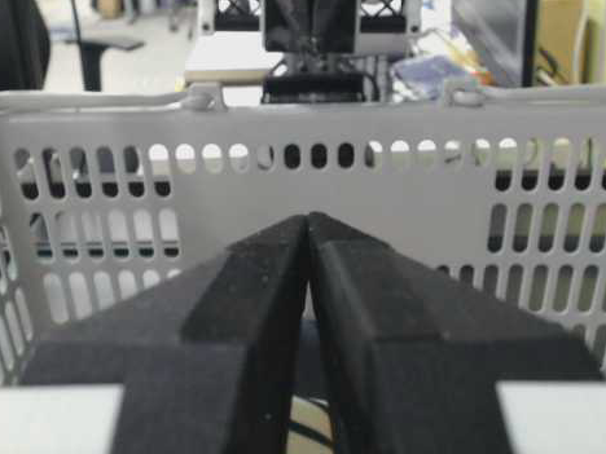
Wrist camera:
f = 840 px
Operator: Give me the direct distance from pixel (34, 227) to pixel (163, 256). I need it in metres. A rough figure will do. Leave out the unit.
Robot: 0.07
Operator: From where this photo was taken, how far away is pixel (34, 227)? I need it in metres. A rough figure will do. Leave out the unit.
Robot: 0.43
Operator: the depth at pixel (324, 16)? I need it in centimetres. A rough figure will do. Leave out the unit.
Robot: 47
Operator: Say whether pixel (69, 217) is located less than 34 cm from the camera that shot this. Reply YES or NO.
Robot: NO
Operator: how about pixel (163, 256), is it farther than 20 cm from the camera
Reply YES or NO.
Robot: YES
